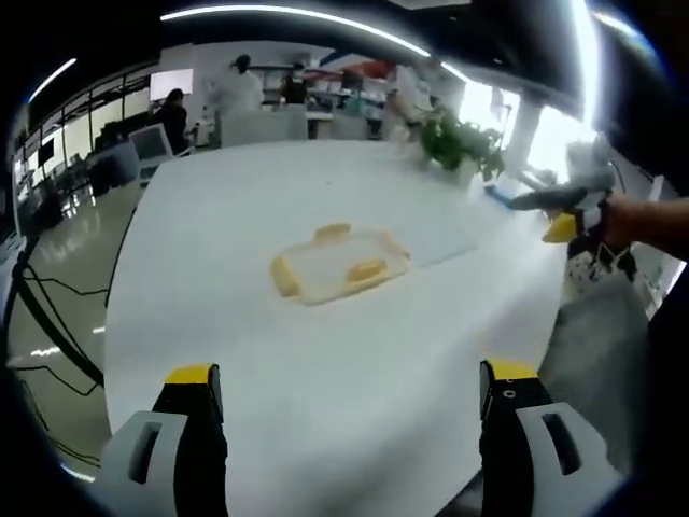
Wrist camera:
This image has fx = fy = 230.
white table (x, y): column 323, row 355
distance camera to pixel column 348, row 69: 363.3 centimetres
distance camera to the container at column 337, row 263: 32.5 centimetres
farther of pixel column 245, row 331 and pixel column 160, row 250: pixel column 160, row 250
